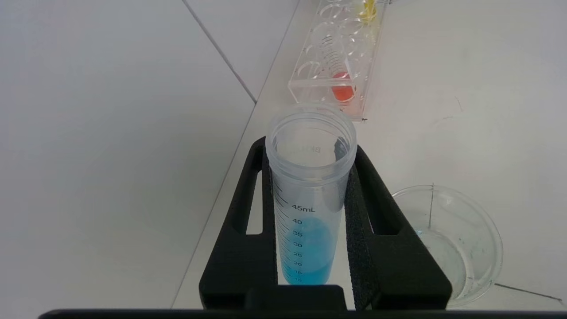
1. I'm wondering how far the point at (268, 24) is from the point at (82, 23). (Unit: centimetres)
31.3 cm
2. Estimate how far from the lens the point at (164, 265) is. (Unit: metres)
0.343 m
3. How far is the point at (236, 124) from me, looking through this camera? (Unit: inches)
17.4 in
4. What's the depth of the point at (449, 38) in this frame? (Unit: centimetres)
39.7 cm
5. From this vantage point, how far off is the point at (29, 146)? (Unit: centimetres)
21.7 cm
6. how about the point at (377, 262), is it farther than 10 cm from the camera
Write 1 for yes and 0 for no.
0
